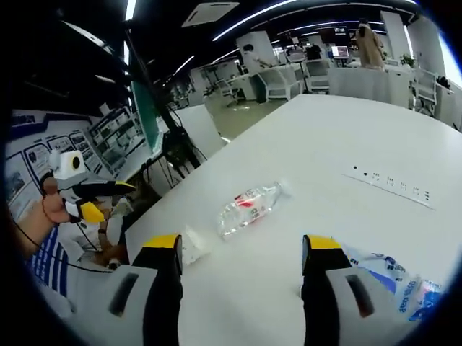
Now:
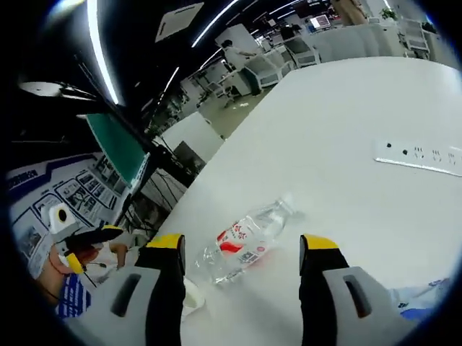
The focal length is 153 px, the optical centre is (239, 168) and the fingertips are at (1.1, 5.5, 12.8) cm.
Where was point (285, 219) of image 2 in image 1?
[278, 196]
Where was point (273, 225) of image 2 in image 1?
[272, 195]
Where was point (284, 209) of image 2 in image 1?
[280, 188]
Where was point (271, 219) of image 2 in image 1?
[272, 191]
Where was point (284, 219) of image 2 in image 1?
[278, 195]
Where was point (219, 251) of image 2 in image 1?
[234, 205]
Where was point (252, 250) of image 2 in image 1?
[257, 208]
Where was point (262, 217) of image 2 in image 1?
[265, 190]
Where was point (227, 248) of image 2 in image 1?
[240, 203]
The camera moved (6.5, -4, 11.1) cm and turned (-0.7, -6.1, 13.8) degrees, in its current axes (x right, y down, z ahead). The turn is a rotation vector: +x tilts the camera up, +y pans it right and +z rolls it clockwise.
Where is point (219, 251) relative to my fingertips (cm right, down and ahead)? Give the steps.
In image 1: (234, 205)
Lens distortion: too large to triangulate
Depth by eye ≈ 16.9 cm
Right of the camera ≈ -2.4 cm
Down from the camera ≈ 10.5 cm
From the fingertips = (right, down, depth) - fingertips = (-2.4, 10.5, 16.9) - (1.1, 5.5, 12.8) = (-3.5, 5.0, 4.1) cm
Between the fingers? no
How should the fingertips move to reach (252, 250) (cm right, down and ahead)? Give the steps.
In image 1: (257, 208)
Lens distortion: too large to triangulate
Depth by eye ≈ 16.0 cm
Right of the camera ≈ 1.5 cm
Down from the camera ≈ 9.7 cm
From the fingertips = (right, down, depth) - fingertips = (1.5, 9.7, 16.0) - (1.1, 5.5, 12.8) = (0.4, 4.2, 3.2) cm
Between the fingers? no
